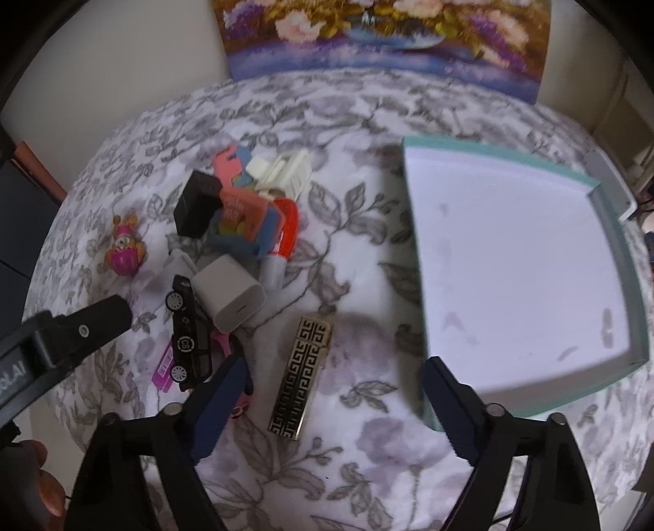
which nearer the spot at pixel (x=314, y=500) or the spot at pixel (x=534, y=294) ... the spot at pixel (x=314, y=500)
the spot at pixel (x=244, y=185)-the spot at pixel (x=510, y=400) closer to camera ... the spot at pixel (x=510, y=400)
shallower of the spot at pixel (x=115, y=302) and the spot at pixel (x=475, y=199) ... the spot at pixel (x=115, y=302)
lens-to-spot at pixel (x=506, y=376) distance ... 0.141 meters
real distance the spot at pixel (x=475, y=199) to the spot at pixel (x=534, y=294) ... 0.099 meters
